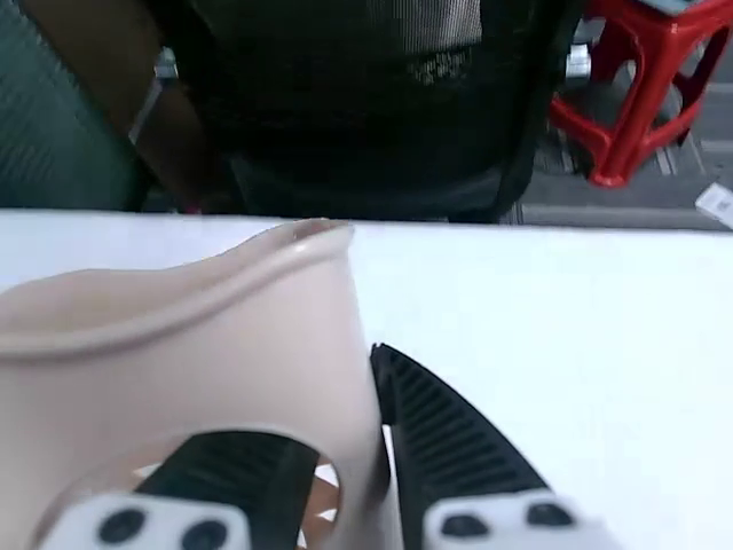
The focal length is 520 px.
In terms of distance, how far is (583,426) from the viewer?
0.283 m

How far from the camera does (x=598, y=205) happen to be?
1.108 m

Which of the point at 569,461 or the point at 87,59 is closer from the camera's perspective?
the point at 569,461

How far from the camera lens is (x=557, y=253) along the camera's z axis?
0.335 m

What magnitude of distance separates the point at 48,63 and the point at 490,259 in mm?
874

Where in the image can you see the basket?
(173,332)

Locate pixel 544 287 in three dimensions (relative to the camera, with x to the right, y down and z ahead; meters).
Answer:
(0.115, 0.013, 0.325)

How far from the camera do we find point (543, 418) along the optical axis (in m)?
0.287

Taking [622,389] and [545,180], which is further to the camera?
[545,180]

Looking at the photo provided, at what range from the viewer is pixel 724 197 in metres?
1.084

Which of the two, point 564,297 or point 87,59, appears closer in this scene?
point 564,297

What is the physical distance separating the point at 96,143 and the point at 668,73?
41.39 inches

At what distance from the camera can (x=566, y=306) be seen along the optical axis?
0.317 metres

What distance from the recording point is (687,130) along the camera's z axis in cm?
113.5

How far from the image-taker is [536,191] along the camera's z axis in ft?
3.754

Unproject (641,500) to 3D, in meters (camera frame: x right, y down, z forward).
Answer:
(0.142, 0.118, 0.263)

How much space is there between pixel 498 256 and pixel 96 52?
35.72 inches

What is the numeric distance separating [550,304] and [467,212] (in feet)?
1.043
